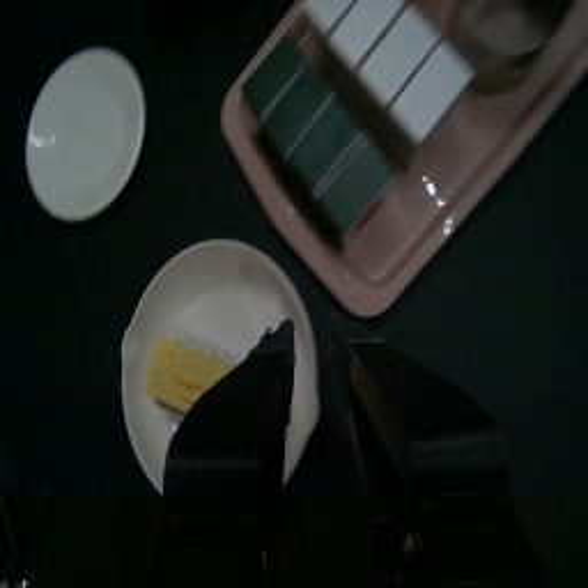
Point [444, 407] lies at roughly 8.0 cm from the camera.
The distance between the lens and point [405, 419] is 7.8 cm.
Looking through the camera, point [175, 497] is about 7.1 cm away.
From the viewpoint of this photo, point [207, 442] is 7.5 cm away.
The camera is separated from point [267, 407] by 8.6 cm.
Relative to the camera, point [368, 322] sits at a depth of 22.9 cm.
From the viewpoint of this photo, point [242, 426] is 7.9 cm away.
